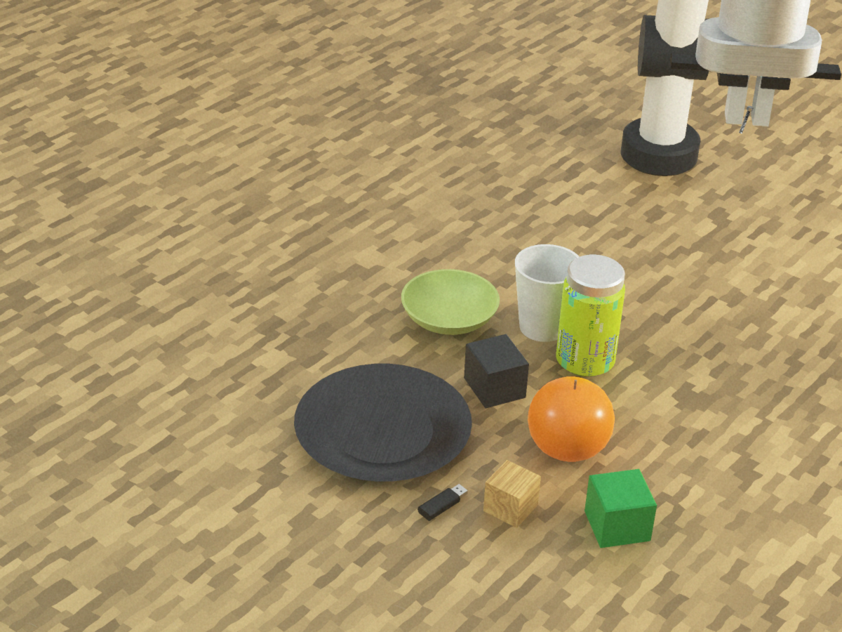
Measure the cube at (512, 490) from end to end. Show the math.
Physical span ≈ 5.1 cm
Edges: (499, 518), (524, 468)
Span in the image = √((524 − 499)² + (518 − 468)²) = 56 px
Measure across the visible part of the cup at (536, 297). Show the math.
Physical span ≈ 10.0 cm
Edges: (526, 336), (550, 244)
Span in the image = √((550 − 526)² + (336 − 244)²) = 95 px
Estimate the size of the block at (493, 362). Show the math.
Physical span ≈ 6.6 cm
Edges: (488, 339), (504, 403)
Span in the image = √((504 − 488)² + (403 − 339)²) = 66 px
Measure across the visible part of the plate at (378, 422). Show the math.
Physical span ≈ 17.2 cm
Edges: (294, 422), (471, 422)
Span in the image = 471 − 294 = 177 px
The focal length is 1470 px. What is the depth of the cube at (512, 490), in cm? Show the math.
Depth = focal length × physical span ÷ span in the image = 1470 × 5.1 ÷ 56 = 133.9 cm
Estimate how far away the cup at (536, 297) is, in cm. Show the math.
Depth = focal length × physical span ÷ span in the image = 1470 × 10.0 ÷ 95 = 154.7 cm
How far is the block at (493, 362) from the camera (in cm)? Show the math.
Depth = focal length × physical span ÷ span in the image = 1470 × 6.6 ÷ 66 = 147.0 cm
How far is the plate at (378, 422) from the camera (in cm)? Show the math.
Depth = focal length × physical span ÷ span in the image = 1470 × 17.2 ÷ 177 = 142.8 cm
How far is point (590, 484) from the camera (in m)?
1.331
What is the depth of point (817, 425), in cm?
146.6
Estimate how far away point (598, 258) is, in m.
1.481
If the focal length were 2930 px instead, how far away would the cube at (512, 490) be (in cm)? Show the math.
Depth = focal length × physical span ÷ span in the image = 2930 × 5.1 ÷ 56 = 266.8 cm
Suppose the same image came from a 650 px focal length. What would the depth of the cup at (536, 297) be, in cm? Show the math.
Depth = focal length × physical span ÷ span in the image = 650 × 10.0 ÷ 95 = 68.4 cm
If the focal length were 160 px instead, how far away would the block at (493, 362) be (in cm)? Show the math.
Depth = focal length × physical span ÷ span in the image = 160 × 6.6 ÷ 66 = 16.0 cm
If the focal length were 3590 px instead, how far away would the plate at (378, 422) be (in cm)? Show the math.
Depth = focal length × physical span ÷ span in the image = 3590 × 17.2 ÷ 177 = 348.9 cm
